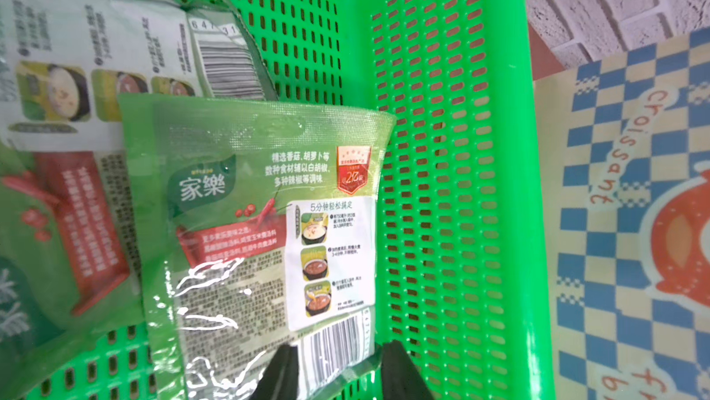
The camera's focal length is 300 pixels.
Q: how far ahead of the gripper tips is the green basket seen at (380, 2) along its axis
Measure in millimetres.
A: 156 millimetres
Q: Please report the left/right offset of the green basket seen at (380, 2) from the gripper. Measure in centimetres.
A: right 2.4 centimetres
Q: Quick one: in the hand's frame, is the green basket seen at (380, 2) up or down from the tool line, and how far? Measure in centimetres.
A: up 9.9 centimetres
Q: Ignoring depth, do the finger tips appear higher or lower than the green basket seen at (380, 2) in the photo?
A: lower
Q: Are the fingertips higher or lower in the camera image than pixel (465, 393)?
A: higher
